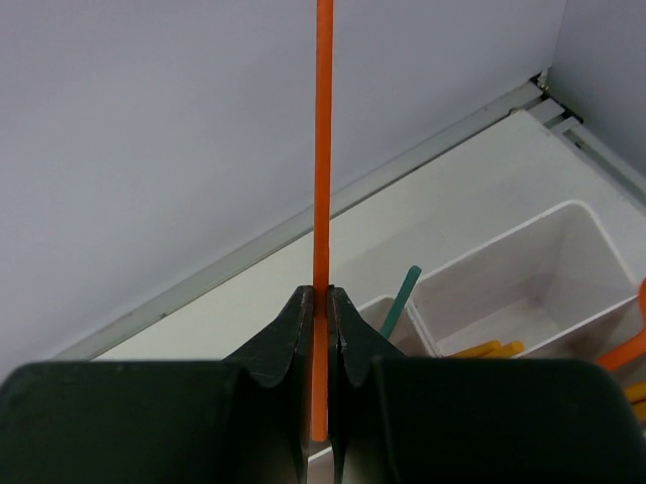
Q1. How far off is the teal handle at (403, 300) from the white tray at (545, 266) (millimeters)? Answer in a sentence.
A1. Between the white tray at (545, 266) and the teal handle at (403, 300), the distance is 112 mm.

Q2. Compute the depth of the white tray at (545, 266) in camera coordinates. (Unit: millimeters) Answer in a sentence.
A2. The estimated depth of the white tray at (545, 266) from the camera is 242 mm.

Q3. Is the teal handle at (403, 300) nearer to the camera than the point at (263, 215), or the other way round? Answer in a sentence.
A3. For the point at (263, 215) versus the teal handle at (403, 300), closer to the camera is the teal handle at (403, 300).

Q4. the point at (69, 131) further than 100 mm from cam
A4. yes

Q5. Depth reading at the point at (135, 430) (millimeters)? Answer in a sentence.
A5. Looking through the camera, the point at (135, 430) is about 31 mm away.

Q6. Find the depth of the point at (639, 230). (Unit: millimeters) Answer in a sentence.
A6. Along the camera's viewing axis, the point at (639, 230) is 295 mm out.

